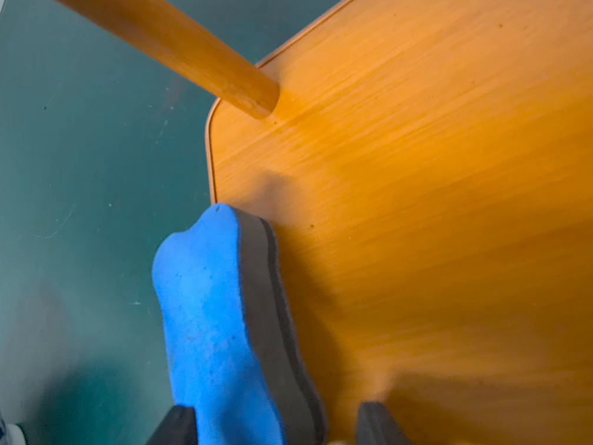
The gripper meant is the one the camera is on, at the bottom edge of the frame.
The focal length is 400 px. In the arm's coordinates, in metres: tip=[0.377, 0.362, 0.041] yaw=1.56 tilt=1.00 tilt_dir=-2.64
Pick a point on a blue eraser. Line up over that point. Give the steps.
Blue eraser: pixel (236, 368)
Where the gripper would land: (293, 435)
Gap right in the image ≈ -0.013 m
Gap up in the image ≈ 0.015 m
Image right, in the arm's axes = (cos(yaw), sin(yaw)) = (cos(1.56), sin(1.56)) = (0.011, 1.000)
Image up, in the arm's axes = (-sin(yaw), cos(yaw)) = (-1.000, 0.011)
Move = gap right × image right + gap up × image up = -0.013 × (0.011, 1.000) + 0.015 × (-1.000, 0.011) = (-0.015, -0.013) m
Target = tip + move = (0.377, 0.362) + (-0.015, -0.013) = (0.362, 0.349) m
Distance to move = √((-0.015)² + (-0.013)²) = 0.01985 m
Lined up before the move (within 0.02 m)? 0.01985 < 0.02, so yes
